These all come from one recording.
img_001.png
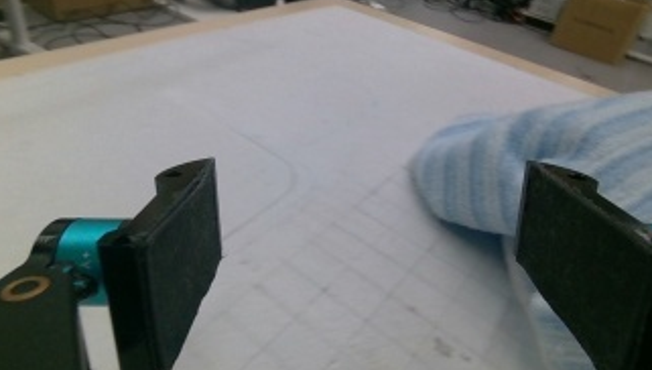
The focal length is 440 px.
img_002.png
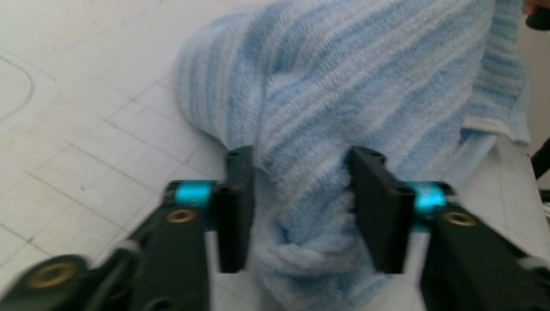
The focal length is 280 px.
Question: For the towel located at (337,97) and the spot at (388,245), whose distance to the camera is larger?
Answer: The towel located at (337,97)

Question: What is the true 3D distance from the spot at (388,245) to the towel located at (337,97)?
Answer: 2.4 inches

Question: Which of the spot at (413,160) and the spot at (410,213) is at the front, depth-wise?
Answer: The spot at (410,213)

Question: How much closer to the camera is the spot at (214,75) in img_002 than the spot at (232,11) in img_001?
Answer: 86.5 inches

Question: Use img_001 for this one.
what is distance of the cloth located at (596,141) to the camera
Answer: 8.0 inches

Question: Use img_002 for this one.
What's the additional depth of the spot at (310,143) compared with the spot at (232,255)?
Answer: 0.9 inches

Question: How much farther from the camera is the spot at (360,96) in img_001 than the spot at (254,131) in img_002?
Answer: 10.5 inches

